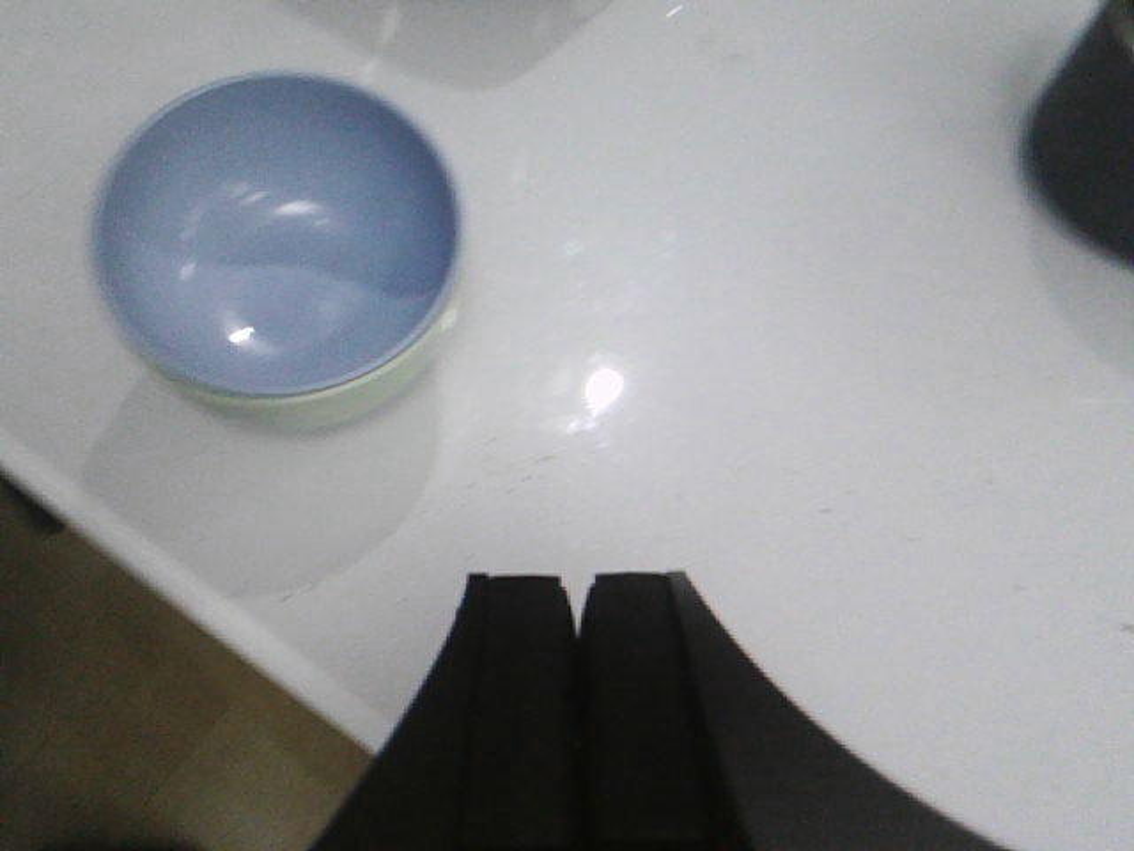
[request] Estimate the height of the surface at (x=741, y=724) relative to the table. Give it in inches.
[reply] approx. 9.7 inches
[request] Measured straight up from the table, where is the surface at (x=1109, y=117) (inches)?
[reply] approx. 2.5 inches
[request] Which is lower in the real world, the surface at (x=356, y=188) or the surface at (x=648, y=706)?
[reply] the surface at (x=356, y=188)
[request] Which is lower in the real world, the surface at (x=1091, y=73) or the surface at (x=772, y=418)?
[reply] the surface at (x=772, y=418)
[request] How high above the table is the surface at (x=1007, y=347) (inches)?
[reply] approx. 0.0 inches
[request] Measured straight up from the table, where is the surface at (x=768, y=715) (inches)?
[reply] approx. 9.7 inches
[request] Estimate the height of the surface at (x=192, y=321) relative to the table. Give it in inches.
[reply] approx. 1.1 inches
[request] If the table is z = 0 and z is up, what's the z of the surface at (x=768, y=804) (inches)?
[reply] approx. 10.0 inches
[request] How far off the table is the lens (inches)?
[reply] approx. 12.9 inches
